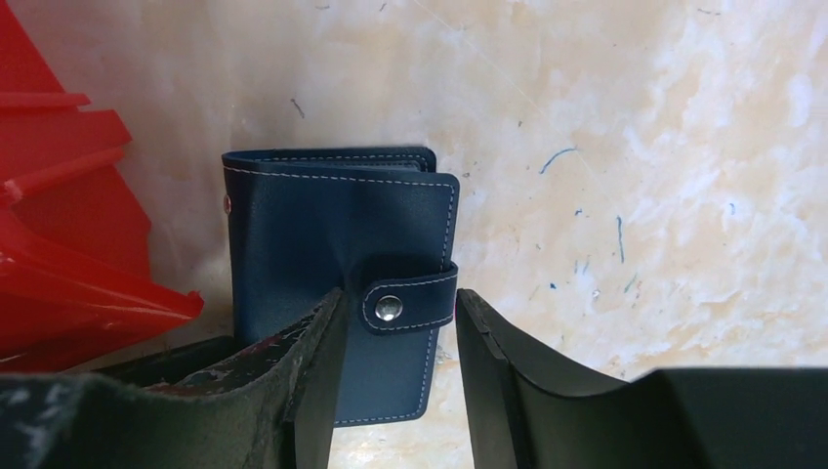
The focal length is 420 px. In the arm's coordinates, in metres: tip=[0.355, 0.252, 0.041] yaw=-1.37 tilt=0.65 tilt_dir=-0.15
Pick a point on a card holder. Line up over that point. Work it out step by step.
Card holder: pixel (343, 212)
Spot straight below the gripper: (401, 293)
Gap right in the image ≈ -0.020 m
Gap up in the image ≈ 0.030 m
Image right, in the arm's axes = (cos(yaw), sin(yaw)) = (cos(-1.37), sin(-1.37)) = (0.199, -0.980)
Image up, in the arm's axes = (-sin(yaw), cos(yaw)) = (0.980, 0.199)
Move = gap right × image right + gap up × image up = -0.020 × (0.199, -0.980) + 0.030 × (0.980, 0.199) = (0.025, 0.026) m
Goal = tip + move = (0.355, 0.252) + (0.025, 0.026) = (0.380, 0.278) m
Distance to move = √(0.025² + 0.026²) = 0.036 m
Lined up to begin with (within 0.02 m)? 0.036 ≥ 0.02, so no
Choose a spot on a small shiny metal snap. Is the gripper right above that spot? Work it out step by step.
Small shiny metal snap: pixel (389, 305)
Spot straight below the gripper: (401, 293)
Gap right in the image ≈ -0.005 m
Gap up in the image ≈ -0.004 m
Image right, in the arm's axes = (cos(yaw), sin(yaw)) = (cos(-1.37), sin(-1.37)) = (0.199, -0.980)
Image up, in the arm's axes = (-sin(yaw), cos(yaw)) = (0.980, 0.199)
Move = gap right × image right + gap up × image up = -0.005 × (0.199, -0.980) + (-0.004) × (0.980, 0.199) = (-0.005, 0.004) m
Goal = tip + move = (0.355, 0.252) + (-0.005, 0.004) = (0.350, 0.256) m
Distance to move = √((-0.005)² + 0.004²) = 0.006 m
Lined up (within 0.02 m)? 0.006 < 0.02, so yes
